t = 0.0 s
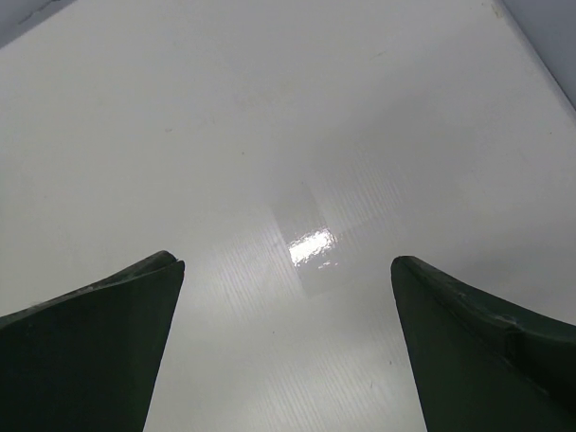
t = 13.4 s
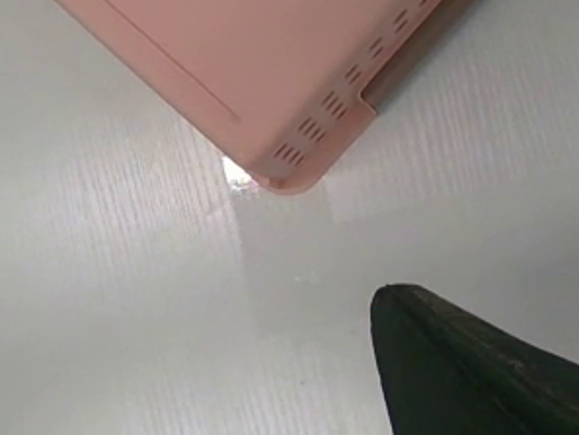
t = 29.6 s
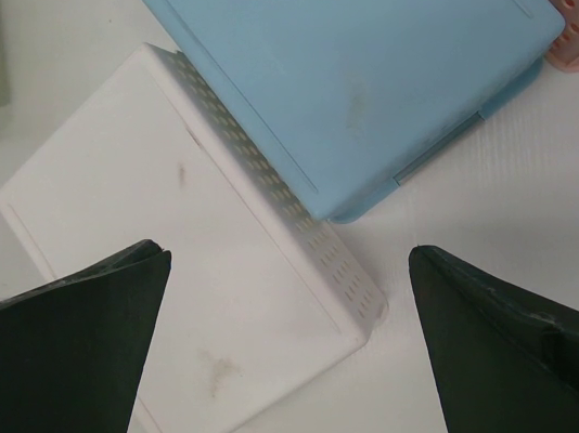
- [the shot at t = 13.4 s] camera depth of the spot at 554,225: 37 cm
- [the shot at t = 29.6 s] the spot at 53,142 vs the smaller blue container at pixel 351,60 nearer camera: the smaller blue container at pixel 351,60
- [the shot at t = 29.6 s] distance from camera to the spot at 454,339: 11 cm
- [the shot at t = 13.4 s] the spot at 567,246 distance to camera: 37 cm
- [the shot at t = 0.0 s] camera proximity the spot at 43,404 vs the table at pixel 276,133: the spot at 43,404
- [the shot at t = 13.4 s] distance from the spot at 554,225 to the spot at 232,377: 17 cm
